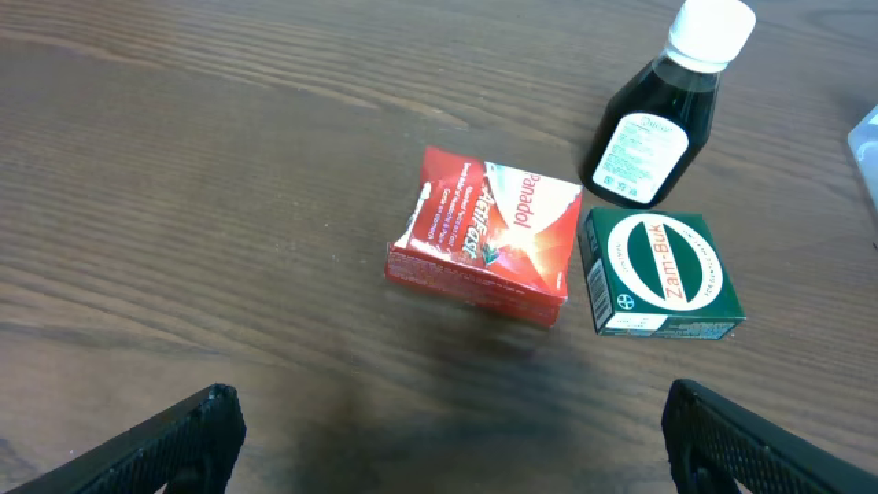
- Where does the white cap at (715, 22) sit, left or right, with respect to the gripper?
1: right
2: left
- 1: right
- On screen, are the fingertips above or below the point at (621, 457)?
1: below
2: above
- 2: above
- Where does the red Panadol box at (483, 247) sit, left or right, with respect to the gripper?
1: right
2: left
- 1: right
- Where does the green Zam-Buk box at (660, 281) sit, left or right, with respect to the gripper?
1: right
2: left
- 1: right
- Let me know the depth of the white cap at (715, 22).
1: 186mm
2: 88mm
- 1: 186mm
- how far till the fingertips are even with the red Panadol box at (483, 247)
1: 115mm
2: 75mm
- 1: 115mm
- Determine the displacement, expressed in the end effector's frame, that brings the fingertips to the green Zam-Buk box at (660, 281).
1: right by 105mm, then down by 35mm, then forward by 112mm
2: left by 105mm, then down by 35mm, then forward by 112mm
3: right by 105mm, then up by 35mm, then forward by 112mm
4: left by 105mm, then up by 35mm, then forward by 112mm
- 1: right by 105mm, then down by 35mm, then forward by 112mm
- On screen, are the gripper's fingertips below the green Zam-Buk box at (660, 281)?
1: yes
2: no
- 1: yes
